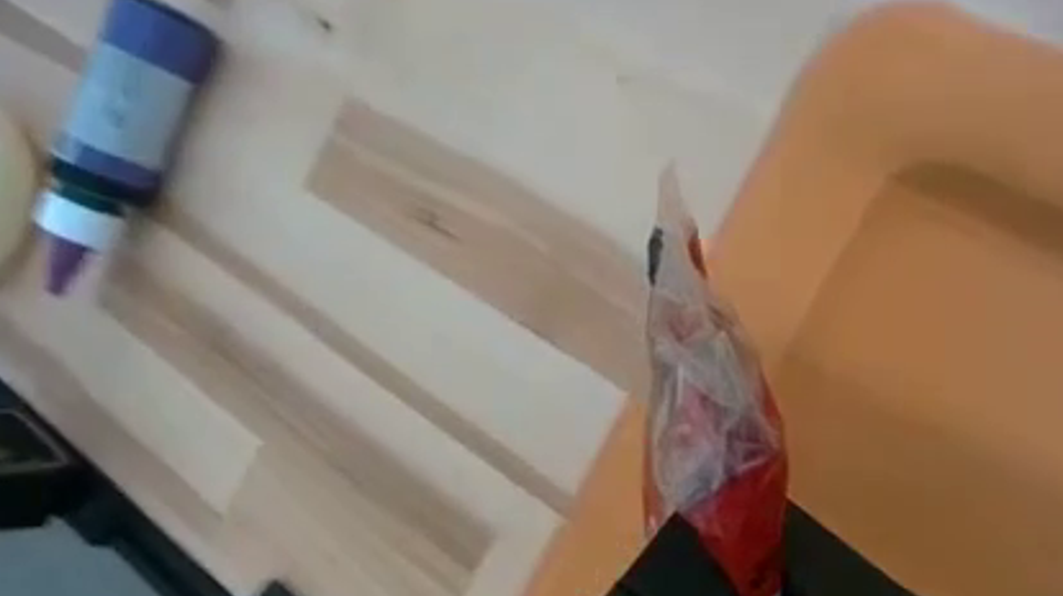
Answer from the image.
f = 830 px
Along its longest axis, the small bottle at (152, 60) measures 12 centimetres.
